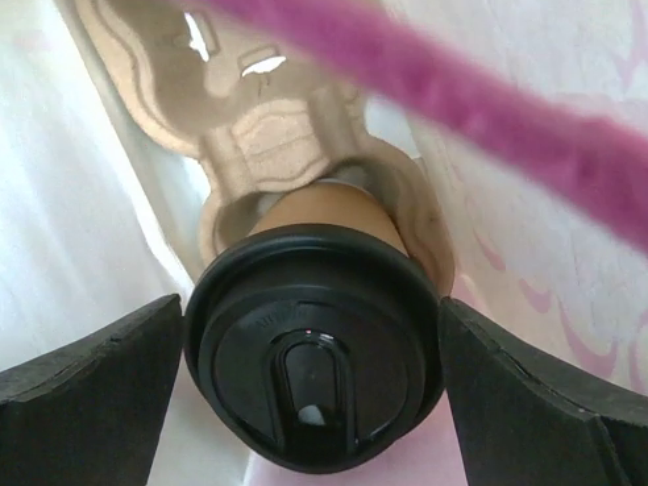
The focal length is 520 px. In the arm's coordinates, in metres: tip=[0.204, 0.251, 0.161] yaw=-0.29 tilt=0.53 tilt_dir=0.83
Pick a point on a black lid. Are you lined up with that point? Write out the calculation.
Black lid: pixel (311, 348)
Spot straight below the gripper: (307, 310)
Offset right in the image ≈ -0.003 m
Offset up in the image ≈ -0.002 m
Image right, in the arm's axes = (cos(yaw), sin(yaw)) = (cos(-0.29), sin(-0.29)) = (0.958, -0.286)
Image up, in the arm's axes = (-sin(yaw), cos(yaw)) = (0.286, 0.958)
Move = offset right × image right + offset up × image up = -0.003 × (0.958, -0.286) + (-0.002) × (0.286, 0.958) = (-0.003, -0.001) m
New position = tip + move = (0.204, 0.251) + (-0.003, -0.001) = (0.201, 0.250) m
Distance to move = √((-0.003)² + (-0.001)²) = 0.003 m
Lined up (within 0.02 m)? 0.003 < 0.02, so yes
